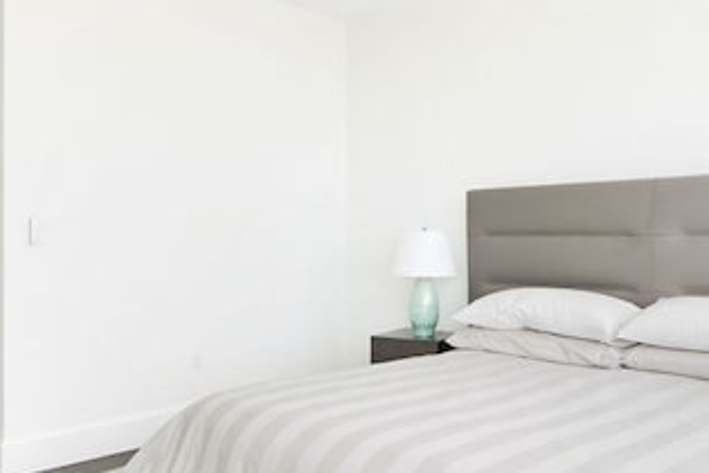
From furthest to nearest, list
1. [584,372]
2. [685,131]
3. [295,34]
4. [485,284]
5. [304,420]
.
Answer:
[295,34] > [485,284] > [685,131] > [584,372] > [304,420]

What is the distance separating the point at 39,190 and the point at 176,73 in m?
1.04

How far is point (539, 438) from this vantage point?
5.99 feet

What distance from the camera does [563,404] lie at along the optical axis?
88.3 inches

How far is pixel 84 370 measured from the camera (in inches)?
145

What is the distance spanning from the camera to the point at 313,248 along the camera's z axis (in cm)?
481

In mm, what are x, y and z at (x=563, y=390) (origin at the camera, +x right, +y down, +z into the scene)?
(731, 537, 2452)

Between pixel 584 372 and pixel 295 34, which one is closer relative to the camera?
pixel 584 372

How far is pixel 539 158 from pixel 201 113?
1.97 metres

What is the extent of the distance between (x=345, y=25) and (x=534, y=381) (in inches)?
127

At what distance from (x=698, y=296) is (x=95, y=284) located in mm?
2942

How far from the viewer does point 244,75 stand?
14.5 feet

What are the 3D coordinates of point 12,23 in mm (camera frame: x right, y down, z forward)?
(-1638, -1020, 3427)

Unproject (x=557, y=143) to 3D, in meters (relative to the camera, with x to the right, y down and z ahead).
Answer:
(1.10, -0.51, 3.82)

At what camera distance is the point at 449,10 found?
4.35m

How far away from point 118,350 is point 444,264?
1847 millimetres

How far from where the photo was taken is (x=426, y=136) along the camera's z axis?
4.48 m

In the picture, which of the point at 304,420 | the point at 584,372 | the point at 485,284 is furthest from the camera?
the point at 485,284

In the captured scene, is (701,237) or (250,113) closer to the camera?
(701,237)

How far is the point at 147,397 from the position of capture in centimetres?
394

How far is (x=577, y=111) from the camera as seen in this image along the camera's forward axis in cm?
374

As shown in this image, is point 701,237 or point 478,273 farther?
point 478,273

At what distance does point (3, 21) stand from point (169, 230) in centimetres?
133
